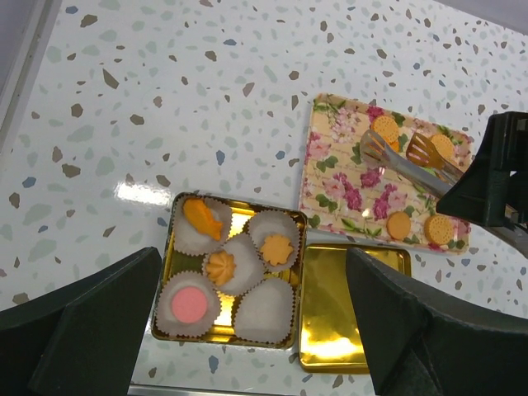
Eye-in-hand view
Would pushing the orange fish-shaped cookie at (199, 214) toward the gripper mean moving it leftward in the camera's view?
no

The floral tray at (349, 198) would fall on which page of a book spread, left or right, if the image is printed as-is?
right

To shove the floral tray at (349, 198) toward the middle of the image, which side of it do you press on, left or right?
right

